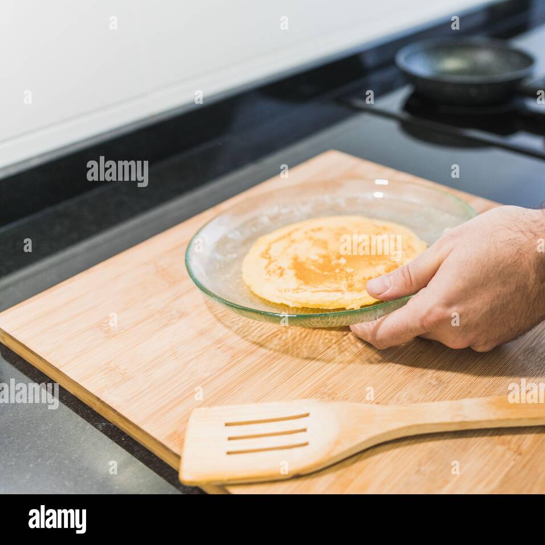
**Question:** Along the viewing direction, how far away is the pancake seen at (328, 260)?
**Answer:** 75.0 cm.

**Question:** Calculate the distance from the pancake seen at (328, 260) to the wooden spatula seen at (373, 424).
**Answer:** 17.1 cm.

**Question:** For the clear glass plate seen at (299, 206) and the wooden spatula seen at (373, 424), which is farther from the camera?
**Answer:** The clear glass plate.

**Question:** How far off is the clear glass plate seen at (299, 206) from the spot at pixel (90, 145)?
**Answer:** 18.6 cm.

